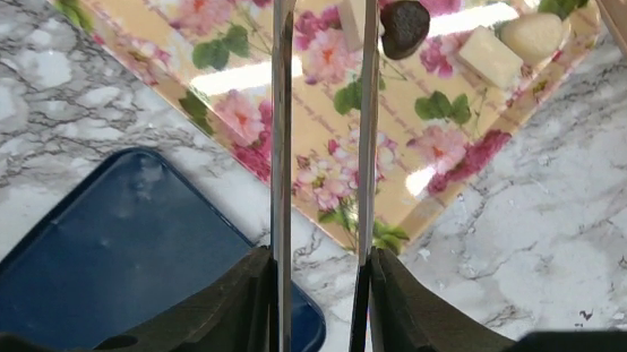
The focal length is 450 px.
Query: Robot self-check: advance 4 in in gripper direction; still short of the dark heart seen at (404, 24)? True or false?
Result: true
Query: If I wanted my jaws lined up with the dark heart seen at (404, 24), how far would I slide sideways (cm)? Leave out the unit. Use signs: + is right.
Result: 4.3
